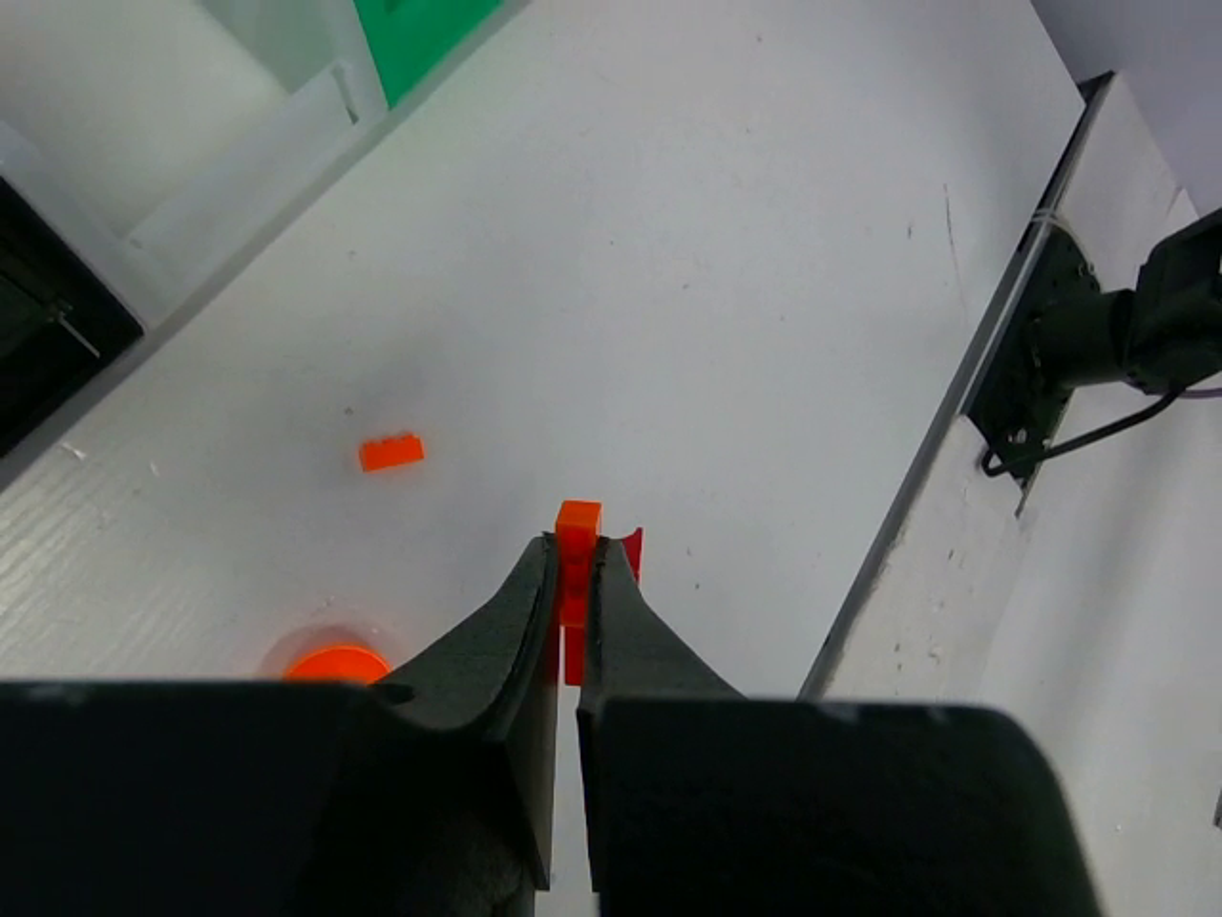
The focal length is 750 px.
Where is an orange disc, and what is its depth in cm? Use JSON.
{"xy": [346, 660], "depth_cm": 27.6}
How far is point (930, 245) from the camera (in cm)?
50.1
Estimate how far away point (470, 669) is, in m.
0.081
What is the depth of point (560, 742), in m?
0.043
